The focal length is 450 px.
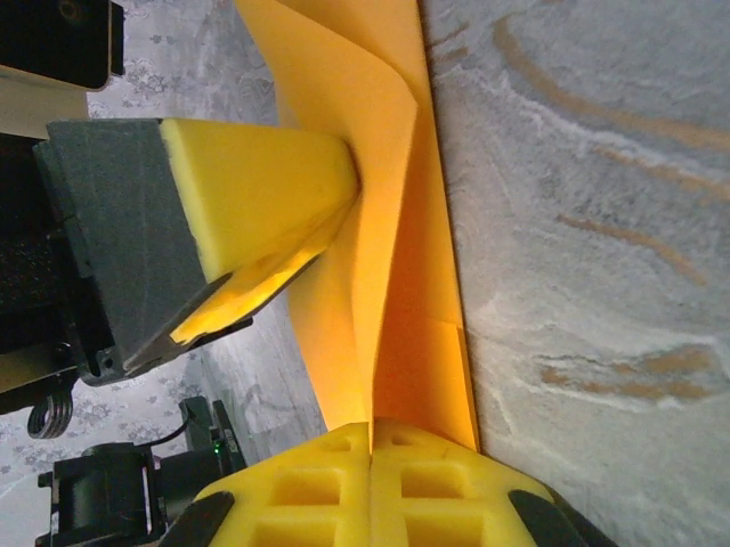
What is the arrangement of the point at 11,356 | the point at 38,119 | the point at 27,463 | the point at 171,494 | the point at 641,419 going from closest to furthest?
the point at 641,419 → the point at 11,356 → the point at 38,119 → the point at 171,494 → the point at 27,463

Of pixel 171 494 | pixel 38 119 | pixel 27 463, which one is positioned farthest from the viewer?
pixel 27 463

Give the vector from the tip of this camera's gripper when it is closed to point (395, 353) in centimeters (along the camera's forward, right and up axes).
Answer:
(0.0, 0.5, 1.9)

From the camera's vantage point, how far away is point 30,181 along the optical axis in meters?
0.111

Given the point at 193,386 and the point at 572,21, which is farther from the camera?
the point at 193,386

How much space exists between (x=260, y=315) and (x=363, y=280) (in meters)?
0.153

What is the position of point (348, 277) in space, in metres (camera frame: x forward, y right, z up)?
(0.113, -0.005, -0.001)

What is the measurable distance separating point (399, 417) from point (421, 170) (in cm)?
5.1

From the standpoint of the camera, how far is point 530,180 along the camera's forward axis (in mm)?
61

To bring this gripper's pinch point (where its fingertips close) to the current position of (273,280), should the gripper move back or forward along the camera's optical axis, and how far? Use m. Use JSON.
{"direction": "forward", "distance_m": 0.030}

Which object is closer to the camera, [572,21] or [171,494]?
[572,21]

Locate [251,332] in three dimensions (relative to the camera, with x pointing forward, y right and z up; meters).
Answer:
(0.275, -0.071, -0.036)

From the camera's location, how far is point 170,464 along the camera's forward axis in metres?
0.401

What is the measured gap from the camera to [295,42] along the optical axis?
113mm

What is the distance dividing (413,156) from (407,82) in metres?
0.013

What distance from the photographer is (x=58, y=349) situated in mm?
118

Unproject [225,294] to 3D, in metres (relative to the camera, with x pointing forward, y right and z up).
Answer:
(0.103, -0.033, -0.005)

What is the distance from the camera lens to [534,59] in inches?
2.29

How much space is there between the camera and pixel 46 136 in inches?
5.18

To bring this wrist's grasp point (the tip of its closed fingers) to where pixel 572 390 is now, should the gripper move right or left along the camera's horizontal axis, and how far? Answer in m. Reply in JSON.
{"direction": "right", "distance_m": 0.026}

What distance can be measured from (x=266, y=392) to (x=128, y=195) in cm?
17.9

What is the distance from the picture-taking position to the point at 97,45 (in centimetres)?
13.8

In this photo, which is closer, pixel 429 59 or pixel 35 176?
pixel 429 59

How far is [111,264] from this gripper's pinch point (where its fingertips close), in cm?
7.0

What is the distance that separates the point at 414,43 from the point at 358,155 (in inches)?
1.07

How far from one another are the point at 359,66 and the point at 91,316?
9.3 centimetres

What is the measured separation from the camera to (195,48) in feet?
1.146
